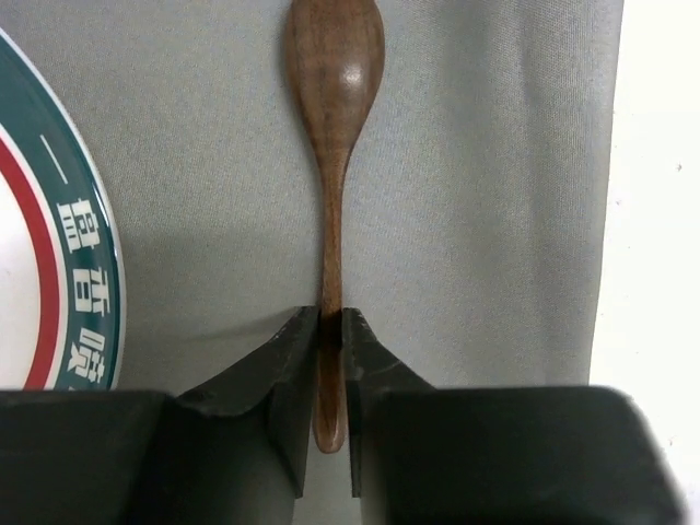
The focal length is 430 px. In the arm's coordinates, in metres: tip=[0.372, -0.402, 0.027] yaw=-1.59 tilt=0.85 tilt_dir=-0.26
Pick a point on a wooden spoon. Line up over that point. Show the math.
Wooden spoon: pixel (334, 37)
Spot straight below the gripper: (336, 315)
Error right in the image: about -0.002 m
Error up in the image: about 0.089 m
Image right, in the arm's axes = (cos(yaw), sin(yaw)) = (cos(-1.59), sin(-1.59)) = (-0.019, -1.000)
Image up, in the arm's axes = (-sin(yaw), cos(yaw)) = (1.000, -0.019)
Move = error right * image right + error up * image up = -0.002 * (-0.019, -1.000) + 0.089 * (1.000, -0.019) = (0.089, 0.000) m
Goal = tip + move = (0.372, -0.402) + (0.089, 0.000) = (0.461, -0.402) m
Distance to move = sqrt(0.089^2 + 0.000^2) = 0.089 m
Already lined up (within 0.02 m)? 0.089 >= 0.02, so no
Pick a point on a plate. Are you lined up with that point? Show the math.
Plate: pixel (61, 270)
Spot straight below the gripper: (336, 315)
Error right in the image: about -0.081 m
Error up in the image: about 0.017 m
Image right, in the arm's axes = (cos(yaw), sin(yaw)) = (cos(-1.59), sin(-1.59)) = (-0.019, -1.000)
Image up, in the arm's axes = (-sin(yaw), cos(yaw)) = (1.000, -0.019)
Move = error right * image right + error up * image up = -0.081 * (-0.019, -1.000) + 0.017 * (1.000, -0.019) = (0.019, 0.081) m
Goal = tip + move = (0.372, -0.402) + (0.019, 0.081) = (0.391, -0.321) m
Distance to move = sqrt(0.019^2 + 0.081^2) = 0.083 m
Lined up (within 0.02 m)? 0.083 >= 0.02, so no
